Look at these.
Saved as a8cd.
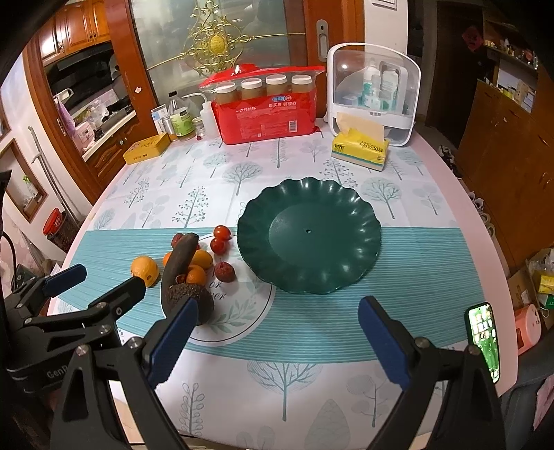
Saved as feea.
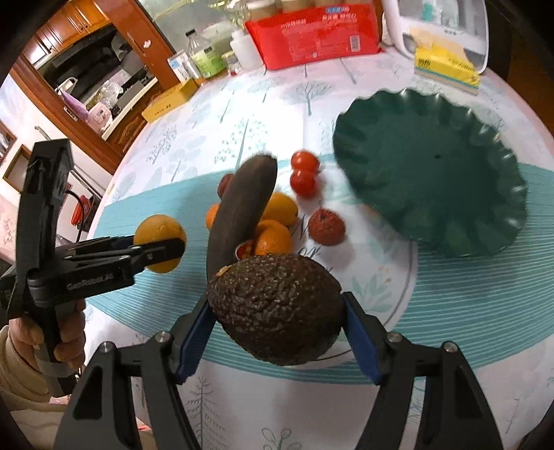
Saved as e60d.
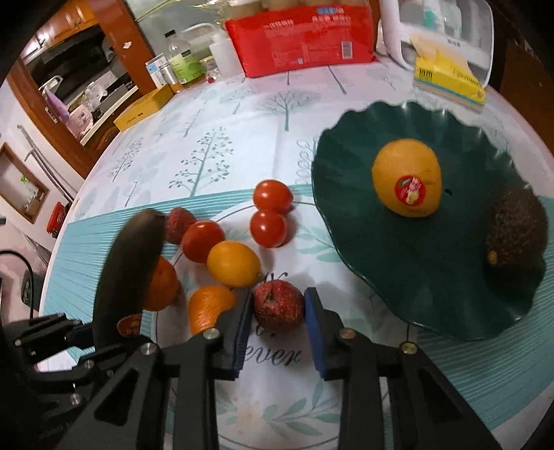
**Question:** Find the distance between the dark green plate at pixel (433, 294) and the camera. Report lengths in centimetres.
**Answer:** 10.3 cm

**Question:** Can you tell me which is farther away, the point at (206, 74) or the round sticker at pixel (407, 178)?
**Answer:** the point at (206, 74)

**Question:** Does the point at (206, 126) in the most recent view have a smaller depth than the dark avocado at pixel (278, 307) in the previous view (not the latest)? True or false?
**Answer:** false

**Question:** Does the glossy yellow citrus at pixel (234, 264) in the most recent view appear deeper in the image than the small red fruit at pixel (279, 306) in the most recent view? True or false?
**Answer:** true

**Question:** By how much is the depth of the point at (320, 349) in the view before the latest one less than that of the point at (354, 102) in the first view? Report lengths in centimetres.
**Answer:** 36.8 cm

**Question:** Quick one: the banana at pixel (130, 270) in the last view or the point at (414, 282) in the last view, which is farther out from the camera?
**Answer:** the point at (414, 282) in the last view

